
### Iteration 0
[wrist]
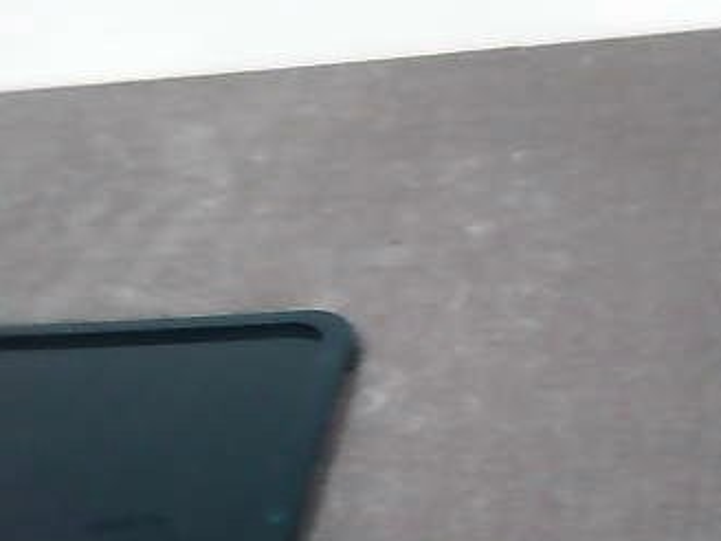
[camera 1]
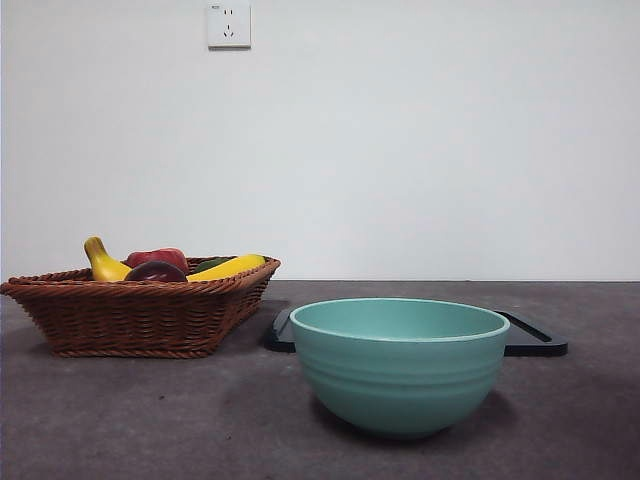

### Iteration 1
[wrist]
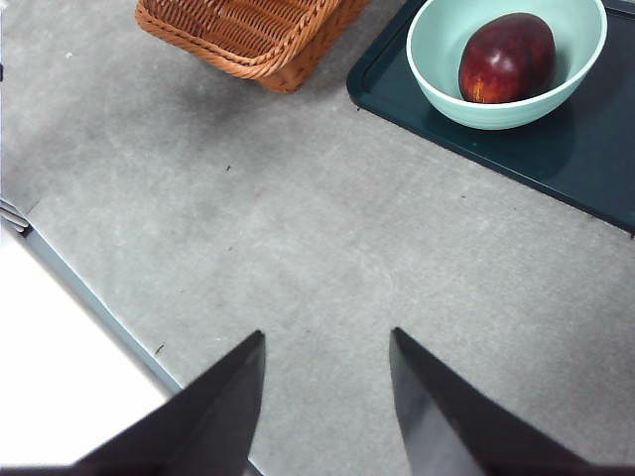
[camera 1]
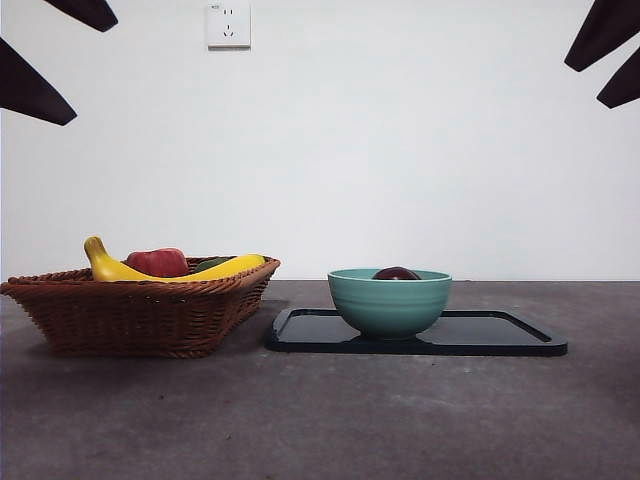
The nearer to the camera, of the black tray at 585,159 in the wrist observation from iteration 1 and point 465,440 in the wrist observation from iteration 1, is point 465,440 in the wrist observation from iteration 1.
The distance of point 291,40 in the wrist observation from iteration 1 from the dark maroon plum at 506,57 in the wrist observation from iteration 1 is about 153 mm.
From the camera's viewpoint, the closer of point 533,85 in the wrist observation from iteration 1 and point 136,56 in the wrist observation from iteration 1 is point 533,85 in the wrist observation from iteration 1.
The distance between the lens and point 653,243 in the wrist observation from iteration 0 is 431 mm.
